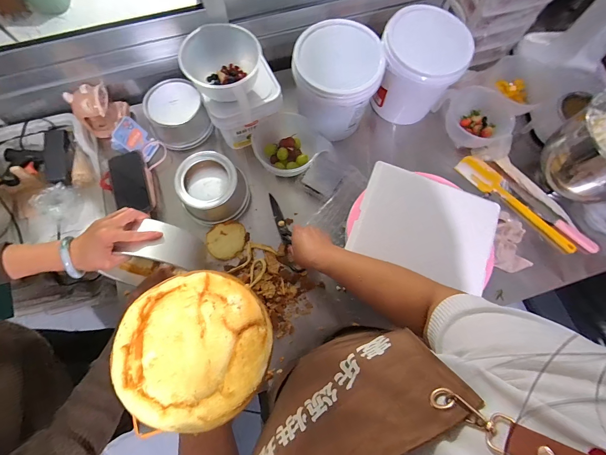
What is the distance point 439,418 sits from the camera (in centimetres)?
24.9

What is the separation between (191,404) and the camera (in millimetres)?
358

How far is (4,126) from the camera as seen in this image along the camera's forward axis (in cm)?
75.0

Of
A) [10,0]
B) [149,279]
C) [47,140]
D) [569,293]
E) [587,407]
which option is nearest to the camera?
[587,407]

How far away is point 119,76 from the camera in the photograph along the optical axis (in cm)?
76.4

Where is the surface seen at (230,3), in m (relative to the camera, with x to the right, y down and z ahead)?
(-0.186, -0.572, 0.778)

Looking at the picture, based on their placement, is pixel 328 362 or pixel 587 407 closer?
pixel 587 407

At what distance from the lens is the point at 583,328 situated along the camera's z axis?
1.25m

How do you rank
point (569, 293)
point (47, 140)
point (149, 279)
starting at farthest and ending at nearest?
point (569, 293) > point (47, 140) > point (149, 279)

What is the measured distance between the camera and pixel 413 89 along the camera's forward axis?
0.72m

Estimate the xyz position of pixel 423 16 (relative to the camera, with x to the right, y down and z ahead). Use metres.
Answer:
(0.309, -0.540, 0.778)

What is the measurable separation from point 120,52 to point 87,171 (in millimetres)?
304

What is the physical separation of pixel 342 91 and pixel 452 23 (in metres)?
0.33

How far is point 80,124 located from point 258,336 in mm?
694

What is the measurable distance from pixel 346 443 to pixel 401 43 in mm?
963

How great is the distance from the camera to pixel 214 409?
35.8 cm

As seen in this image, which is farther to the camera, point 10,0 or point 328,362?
point 10,0

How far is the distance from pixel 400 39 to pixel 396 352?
0.88 metres

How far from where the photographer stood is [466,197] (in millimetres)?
606

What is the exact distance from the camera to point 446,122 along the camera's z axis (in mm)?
798

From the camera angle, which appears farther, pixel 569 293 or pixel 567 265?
pixel 569 293

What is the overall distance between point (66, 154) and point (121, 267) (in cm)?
31.9

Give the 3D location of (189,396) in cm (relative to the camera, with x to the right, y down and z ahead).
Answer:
(-13.5, 20.0, 36.1)
